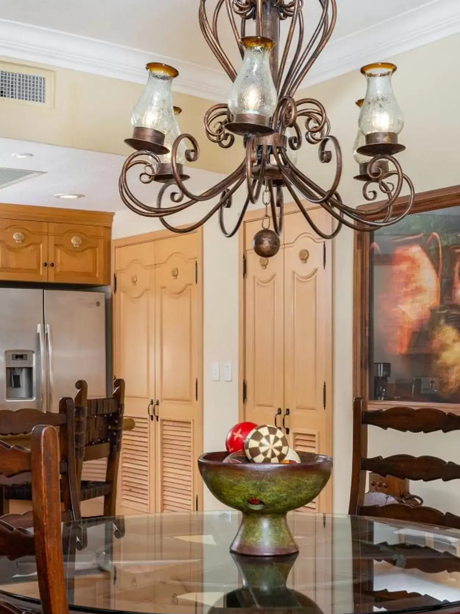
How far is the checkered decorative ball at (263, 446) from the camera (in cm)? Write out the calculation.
Edge pixels: (243, 444), (289, 444)
Real span ≈ 10.0 cm
Span in pixels = 289 - 243 = 46 px
Focal length ≈ 880 px
Distance from the camera = focal length * real span / span in pixels = 880 * 10.0 / 46 = 191.3 cm
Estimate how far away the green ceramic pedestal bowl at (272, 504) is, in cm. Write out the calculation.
Edge pixels: (198, 470), (332, 470)
Real span ≈ 28.6 cm
Span in pixels = 332 - 198 = 134 px
Distance from the camera = focal length * real span / span in pixels = 880 * 28.6 / 134 = 187.8 cm
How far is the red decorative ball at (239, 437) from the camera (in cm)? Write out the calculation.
Edge pixels: (248, 421), (228, 453)
Real span ≈ 8.4 cm
Span in pixels = sqrt((248 - 228)^2 + (453 - 421)^2) = 38 px
Distance from the camera = focal length * real span / span in pixels = 880 * 8.4 / 38 = 194.5 cm
